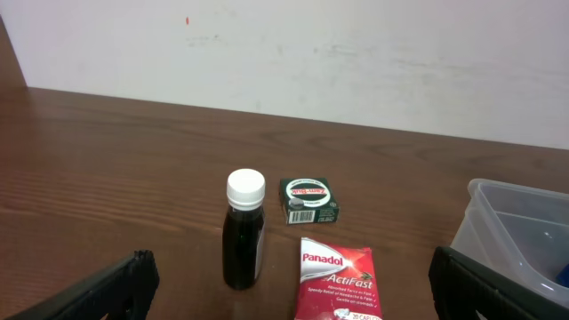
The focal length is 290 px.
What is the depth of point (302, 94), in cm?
58.4
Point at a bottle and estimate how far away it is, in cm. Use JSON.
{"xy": [244, 226], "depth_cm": 22.9}
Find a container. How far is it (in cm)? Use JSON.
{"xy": [530, 229], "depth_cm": 31.3}
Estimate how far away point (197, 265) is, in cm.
28.5
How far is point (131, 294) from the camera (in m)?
0.081
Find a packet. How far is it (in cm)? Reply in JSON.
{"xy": [339, 297], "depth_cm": 23.4}
